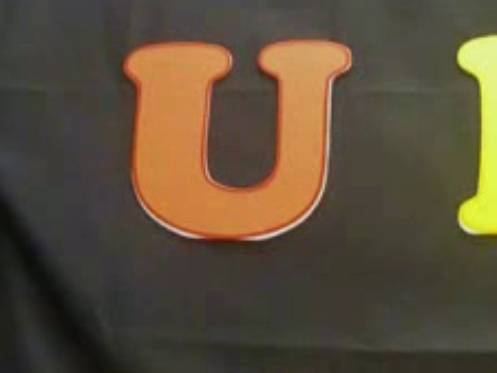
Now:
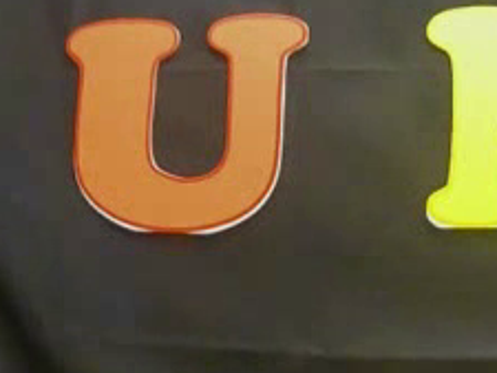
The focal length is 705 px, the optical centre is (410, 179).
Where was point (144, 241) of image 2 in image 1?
[198, 247]
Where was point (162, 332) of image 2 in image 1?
[215, 330]
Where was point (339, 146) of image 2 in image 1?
[378, 161]
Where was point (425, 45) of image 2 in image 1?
[456, 70]
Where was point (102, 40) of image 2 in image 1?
[158, 62]
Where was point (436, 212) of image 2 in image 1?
[466, 220]
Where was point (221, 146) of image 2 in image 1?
[271, 160]
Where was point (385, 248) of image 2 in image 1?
[420, 252]
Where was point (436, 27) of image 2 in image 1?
[465, 54]
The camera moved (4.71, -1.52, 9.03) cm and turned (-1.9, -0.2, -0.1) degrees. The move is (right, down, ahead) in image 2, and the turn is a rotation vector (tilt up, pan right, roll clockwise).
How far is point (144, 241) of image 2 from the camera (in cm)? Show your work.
In image 1: (198, 247)
Lens distortion: too large to triangulate
Estimated depth ≈ 80.6 cm
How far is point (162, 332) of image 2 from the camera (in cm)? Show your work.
In image 1: (215, 330)
Lens distortion: too large to triangulate
Estimated depth ≈ 80.1 cm
